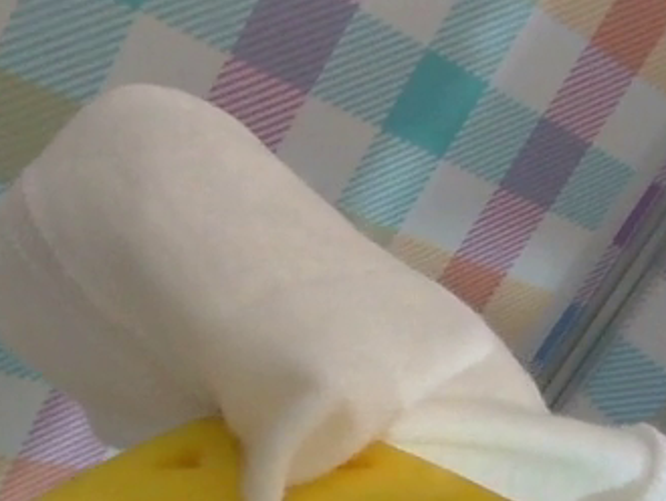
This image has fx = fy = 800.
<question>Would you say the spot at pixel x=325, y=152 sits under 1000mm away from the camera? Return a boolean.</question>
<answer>true</answer>
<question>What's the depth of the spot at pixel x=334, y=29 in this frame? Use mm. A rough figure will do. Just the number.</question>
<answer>683</answer>
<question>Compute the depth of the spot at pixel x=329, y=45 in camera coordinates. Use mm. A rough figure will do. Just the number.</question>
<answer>689</answer>
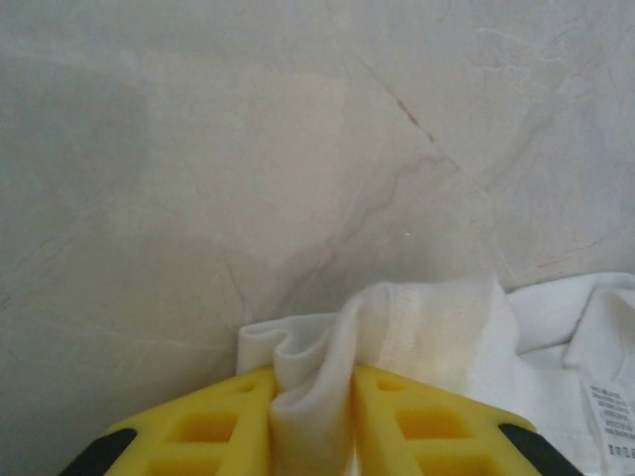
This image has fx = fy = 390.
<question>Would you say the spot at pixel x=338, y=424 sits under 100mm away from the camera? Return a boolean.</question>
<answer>true</answer>
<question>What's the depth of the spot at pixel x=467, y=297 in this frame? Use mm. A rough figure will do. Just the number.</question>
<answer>112</answer>
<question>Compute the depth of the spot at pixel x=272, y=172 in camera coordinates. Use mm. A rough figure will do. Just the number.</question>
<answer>83</answer>
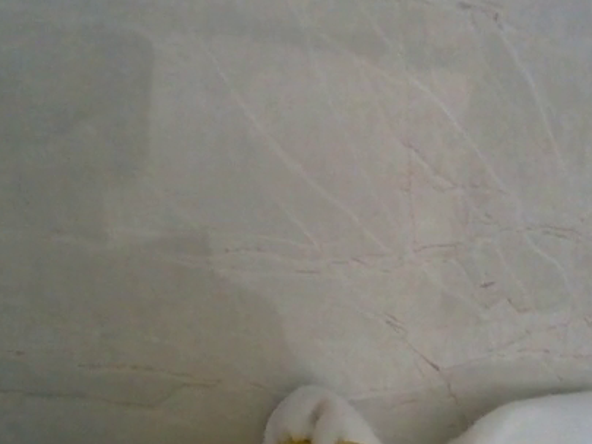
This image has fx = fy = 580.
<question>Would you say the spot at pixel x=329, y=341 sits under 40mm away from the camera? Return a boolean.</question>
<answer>false</answer>
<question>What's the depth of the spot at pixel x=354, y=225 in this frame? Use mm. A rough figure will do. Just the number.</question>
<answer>92</answer>
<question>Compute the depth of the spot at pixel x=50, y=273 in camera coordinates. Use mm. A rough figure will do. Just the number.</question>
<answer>75</answer>
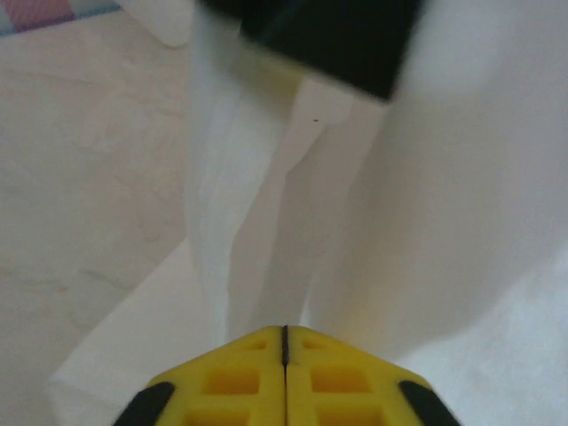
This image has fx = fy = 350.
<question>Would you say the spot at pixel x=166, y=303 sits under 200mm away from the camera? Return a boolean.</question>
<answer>false</answer>
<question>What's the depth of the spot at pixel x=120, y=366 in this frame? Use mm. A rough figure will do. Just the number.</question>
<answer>216</answer>
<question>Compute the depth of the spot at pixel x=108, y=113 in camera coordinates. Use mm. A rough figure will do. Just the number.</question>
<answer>376</answer>
